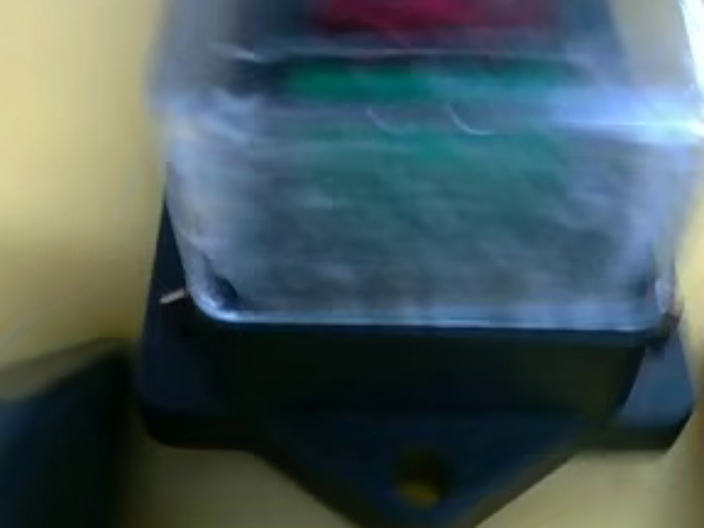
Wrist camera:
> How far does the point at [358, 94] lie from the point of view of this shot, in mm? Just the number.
74
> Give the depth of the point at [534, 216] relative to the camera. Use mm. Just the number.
78
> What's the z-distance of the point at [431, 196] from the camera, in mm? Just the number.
77
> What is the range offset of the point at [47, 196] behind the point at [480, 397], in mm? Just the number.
28
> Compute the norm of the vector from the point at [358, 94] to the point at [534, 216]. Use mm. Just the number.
18
